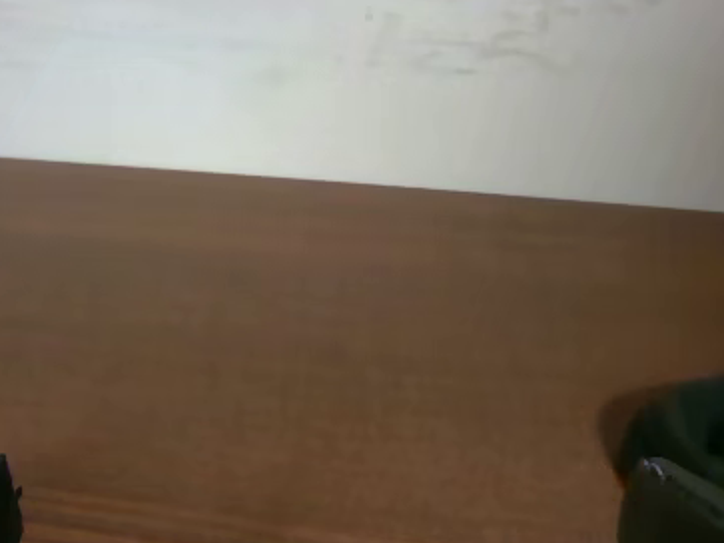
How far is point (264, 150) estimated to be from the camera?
0.63 metres

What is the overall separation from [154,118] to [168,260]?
196 mm

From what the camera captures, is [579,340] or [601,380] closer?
[601,380]

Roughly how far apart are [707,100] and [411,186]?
0.27 metres

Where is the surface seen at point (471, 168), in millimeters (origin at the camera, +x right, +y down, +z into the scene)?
(105, -100, 635)

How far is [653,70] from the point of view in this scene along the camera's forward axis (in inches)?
22.91

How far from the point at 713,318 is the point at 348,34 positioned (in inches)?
14.68

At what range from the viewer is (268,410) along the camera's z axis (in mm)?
357

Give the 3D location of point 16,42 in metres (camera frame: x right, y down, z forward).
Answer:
(-0.323, -0.214, 0.575)

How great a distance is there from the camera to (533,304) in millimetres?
473

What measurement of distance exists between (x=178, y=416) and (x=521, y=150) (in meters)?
0.42

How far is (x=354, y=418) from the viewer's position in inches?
14.04

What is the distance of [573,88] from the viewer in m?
0.59

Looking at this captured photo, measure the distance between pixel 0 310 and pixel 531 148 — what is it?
47.3cm

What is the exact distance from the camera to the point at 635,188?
63.9 centimetres

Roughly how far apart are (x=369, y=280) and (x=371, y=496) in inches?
7.88

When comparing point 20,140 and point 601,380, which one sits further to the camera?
point 20,140

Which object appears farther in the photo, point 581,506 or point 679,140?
point 679,140

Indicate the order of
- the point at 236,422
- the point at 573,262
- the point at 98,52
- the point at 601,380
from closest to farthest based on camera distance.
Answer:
the point at 236,422
the point at 601,380
the point at 573,262
the point at 98,52

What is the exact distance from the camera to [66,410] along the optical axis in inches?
13.54

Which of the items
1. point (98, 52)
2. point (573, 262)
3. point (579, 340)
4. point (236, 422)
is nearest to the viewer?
point (236, 422)

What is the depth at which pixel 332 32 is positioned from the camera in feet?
1.89

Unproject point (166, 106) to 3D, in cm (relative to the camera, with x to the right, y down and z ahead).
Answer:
(-18.8, -15.8, 60.7)
